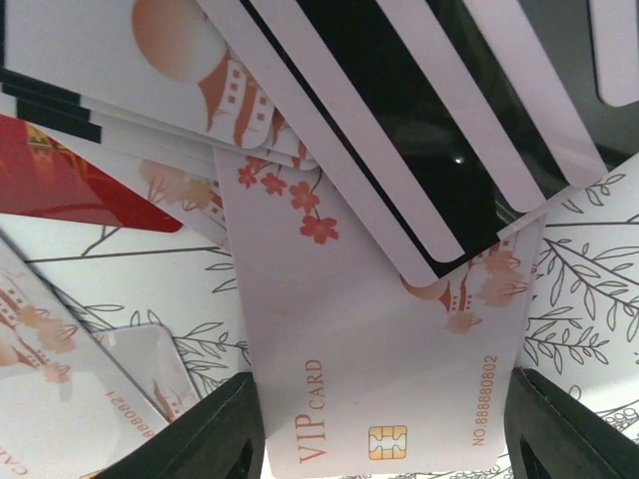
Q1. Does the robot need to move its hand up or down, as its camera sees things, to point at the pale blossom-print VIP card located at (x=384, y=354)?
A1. Up

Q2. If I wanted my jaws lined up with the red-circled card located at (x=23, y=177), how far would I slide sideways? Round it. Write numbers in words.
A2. Six centimetres left

